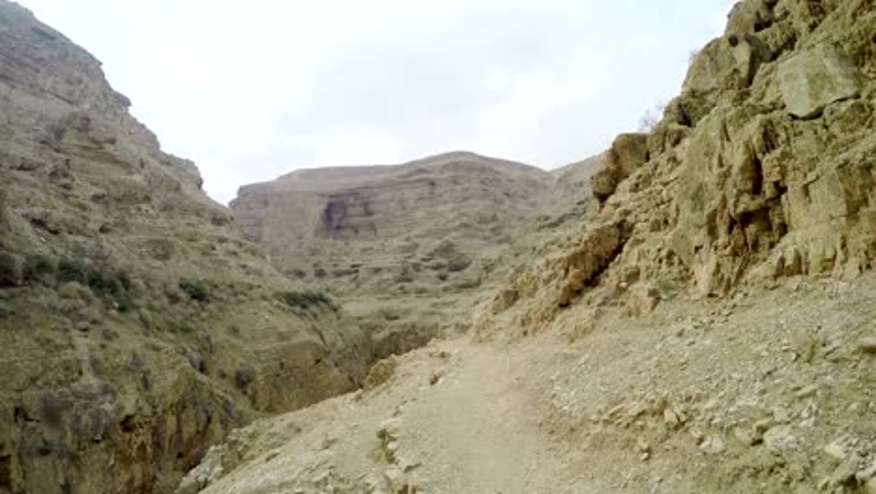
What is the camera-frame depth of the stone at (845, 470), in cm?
561.7
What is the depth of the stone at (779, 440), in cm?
636.1
